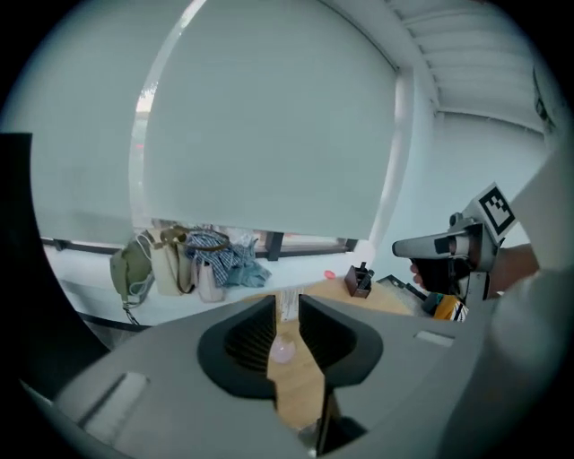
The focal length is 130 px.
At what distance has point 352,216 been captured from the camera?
40.79 inches

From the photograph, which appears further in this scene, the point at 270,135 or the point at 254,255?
the point at 254,255

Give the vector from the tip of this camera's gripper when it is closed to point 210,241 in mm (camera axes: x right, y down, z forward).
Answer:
(-312, -2, 382)

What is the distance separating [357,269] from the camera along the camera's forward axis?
746 mm

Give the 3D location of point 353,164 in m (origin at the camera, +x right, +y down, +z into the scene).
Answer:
(0.481, -0.467, 0.871)

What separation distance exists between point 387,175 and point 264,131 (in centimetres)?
114.7

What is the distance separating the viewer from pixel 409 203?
3.582ft

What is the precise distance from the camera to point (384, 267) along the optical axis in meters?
1.347

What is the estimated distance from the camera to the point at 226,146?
1.851ft

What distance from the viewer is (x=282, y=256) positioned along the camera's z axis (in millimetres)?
1045

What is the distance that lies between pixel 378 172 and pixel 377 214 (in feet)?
1.296

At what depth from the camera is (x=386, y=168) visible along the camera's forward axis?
100.1 cm

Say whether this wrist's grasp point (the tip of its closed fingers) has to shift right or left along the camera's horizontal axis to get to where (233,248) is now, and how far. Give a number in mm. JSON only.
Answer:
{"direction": "left", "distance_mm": 235}

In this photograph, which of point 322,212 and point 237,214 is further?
point 322,212

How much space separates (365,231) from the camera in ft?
3.833

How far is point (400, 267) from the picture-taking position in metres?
1.573

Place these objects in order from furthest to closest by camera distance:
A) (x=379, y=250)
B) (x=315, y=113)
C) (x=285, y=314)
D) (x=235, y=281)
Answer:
1. (x=379, y=250)
2. (x=315, y=113)
3. (x=235, y=281)
4. (x=285, y=314)

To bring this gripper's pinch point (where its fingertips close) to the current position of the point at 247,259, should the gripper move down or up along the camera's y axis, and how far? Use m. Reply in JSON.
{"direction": "down", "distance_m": 0.105}

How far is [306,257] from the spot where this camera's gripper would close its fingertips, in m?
1.044

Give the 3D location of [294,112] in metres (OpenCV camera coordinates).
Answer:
(0.039, -0.633, 0.602)

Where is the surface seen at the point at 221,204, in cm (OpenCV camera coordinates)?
(-35.1, -12.7, 67.0)

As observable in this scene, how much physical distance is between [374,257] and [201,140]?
5.148 ft

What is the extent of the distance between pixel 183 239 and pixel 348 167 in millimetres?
1082

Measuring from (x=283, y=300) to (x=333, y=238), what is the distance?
1.178m

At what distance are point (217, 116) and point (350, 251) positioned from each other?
5.181 ft

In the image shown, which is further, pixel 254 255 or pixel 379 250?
pixel 379 250

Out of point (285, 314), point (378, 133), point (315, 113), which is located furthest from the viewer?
point (378, 133)
